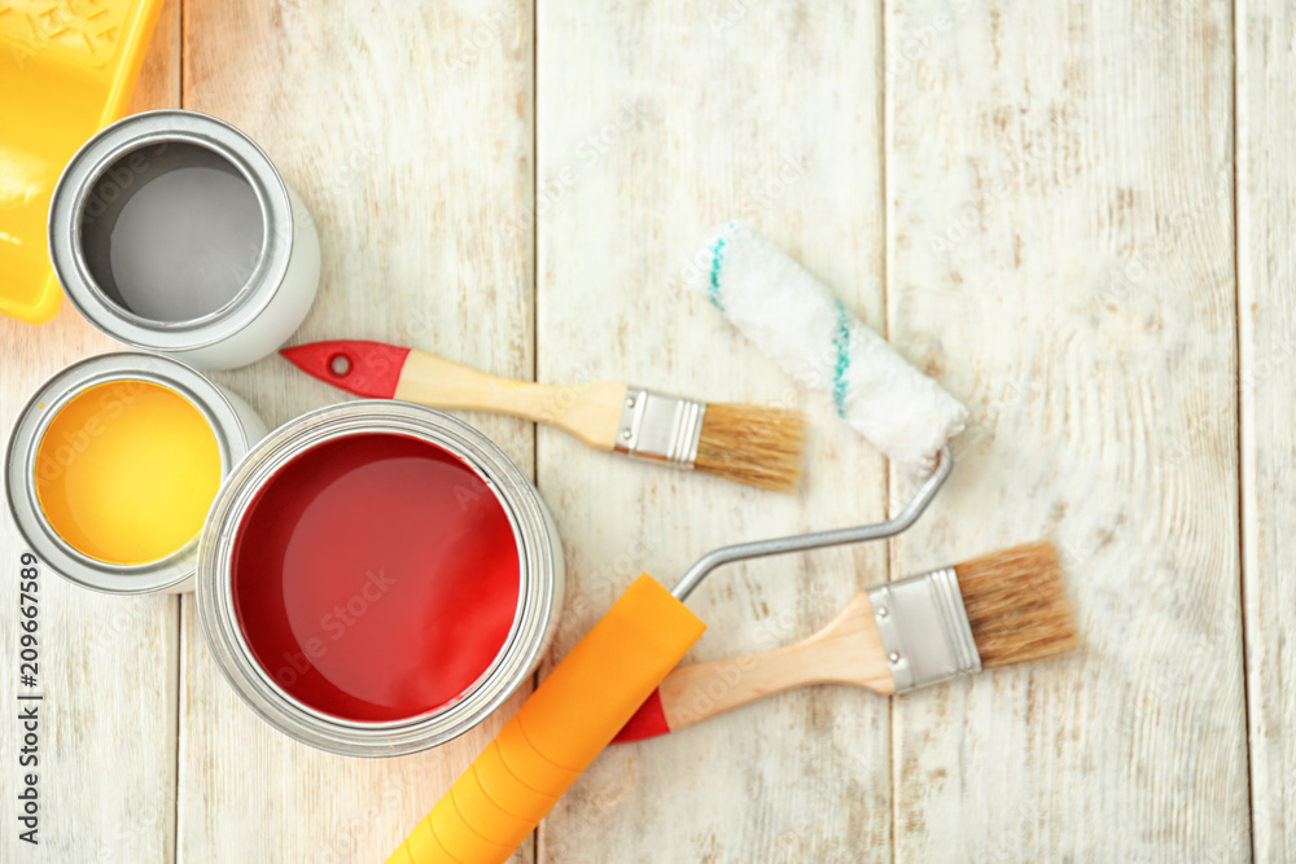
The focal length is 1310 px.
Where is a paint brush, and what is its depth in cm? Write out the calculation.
Location: (579, 411)
Edge pixels: (280, 352), (797, 454)
Span in the image = √((797 − 280)² + (454 − 352)²) = 527 px
True span ≈ 19.0 cm
Depth = focal length × true span / span in the image = 1310 × 19.0 / 527 = 47.2 cm
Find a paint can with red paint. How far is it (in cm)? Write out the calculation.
Location: (379, 577)
Edge pixels: (197, 595), (560, 561)
Span in the image = √((560 − 197)² + (595 − 561)²) = 365 px
True span ≈ 11.5 cm
Depth = focal length × true span / span in the image = 1310 × 11.5 / 365 = 41.3 cm
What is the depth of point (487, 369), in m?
0.481
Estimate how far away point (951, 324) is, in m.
0.484
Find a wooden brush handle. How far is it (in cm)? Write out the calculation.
Location: (516, 398)
Edge pixels: (402, 375), (620, 419)
Span in the image = √((620 − 402)² + (419 − 375)²) = 222 px
True span ≈ 8.0 cm
Depth = focal length × true span / span in the image = 1310 × 8.0 / 222 = 47.2 cm
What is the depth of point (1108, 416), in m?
0.486
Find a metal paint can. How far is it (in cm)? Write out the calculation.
Location: (490, 481)
Edge pixels: (197, 584), (563, 569)
Span in the image = √((563 − 197)² + (584 − 569)²) = 366 px
True span ≈ 11.3 cm
Depth = focal length × true span / span in the image = 1310 × 11.3 / 366 = 40.4 cm
